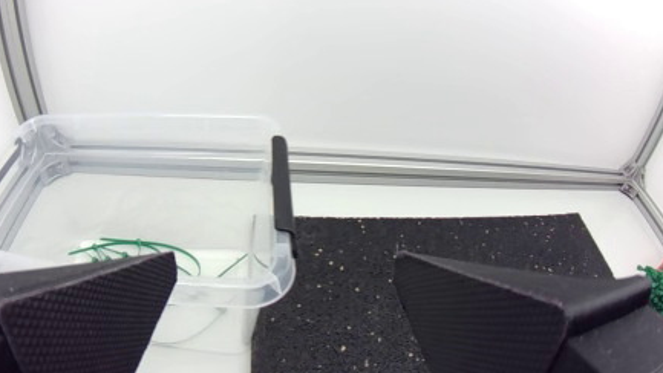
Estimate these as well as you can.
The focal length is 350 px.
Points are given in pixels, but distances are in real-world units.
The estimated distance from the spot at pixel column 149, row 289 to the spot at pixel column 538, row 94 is 25.4 in.
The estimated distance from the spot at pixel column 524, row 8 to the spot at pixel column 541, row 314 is 21.2 in.
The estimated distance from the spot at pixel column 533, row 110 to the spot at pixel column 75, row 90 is 30.5 in.
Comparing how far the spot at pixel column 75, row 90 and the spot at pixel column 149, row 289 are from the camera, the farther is the spot at pixel column 75, row 90.
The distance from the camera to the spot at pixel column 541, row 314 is 2.0 in.
